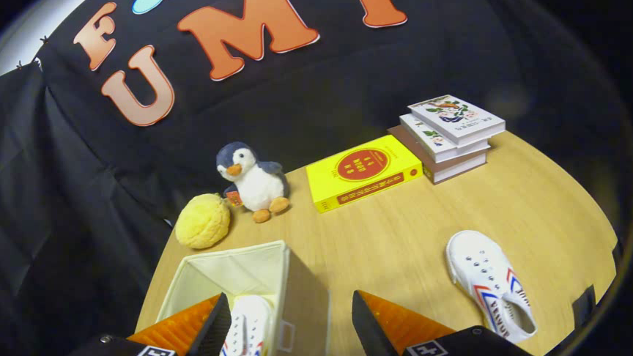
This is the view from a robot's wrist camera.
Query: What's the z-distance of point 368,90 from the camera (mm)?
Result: 704
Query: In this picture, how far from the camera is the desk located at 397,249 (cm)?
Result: 39
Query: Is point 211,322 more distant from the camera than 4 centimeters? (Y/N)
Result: Y
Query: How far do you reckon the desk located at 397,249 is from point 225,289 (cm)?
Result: 32
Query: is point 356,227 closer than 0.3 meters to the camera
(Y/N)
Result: N
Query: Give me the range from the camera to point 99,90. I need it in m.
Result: 0.59
